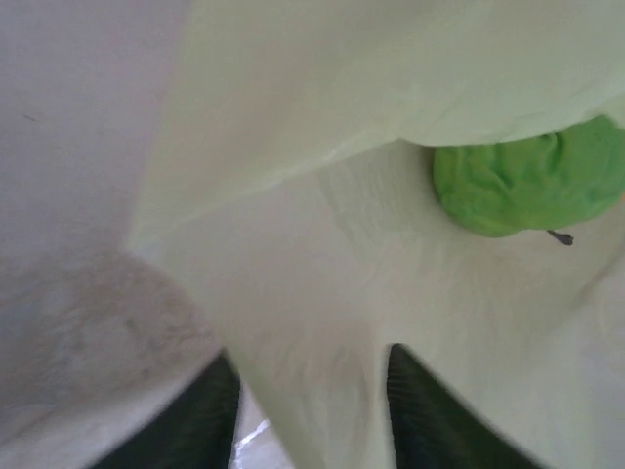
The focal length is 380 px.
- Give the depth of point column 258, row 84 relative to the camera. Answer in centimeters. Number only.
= 15.1
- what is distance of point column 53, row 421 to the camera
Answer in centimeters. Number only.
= 10.9
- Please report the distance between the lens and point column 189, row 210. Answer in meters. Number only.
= 0.137
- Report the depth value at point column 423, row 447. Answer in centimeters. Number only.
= 7.1
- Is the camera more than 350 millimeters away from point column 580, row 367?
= no
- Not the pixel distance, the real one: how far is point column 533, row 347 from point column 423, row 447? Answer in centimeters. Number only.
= 16.6
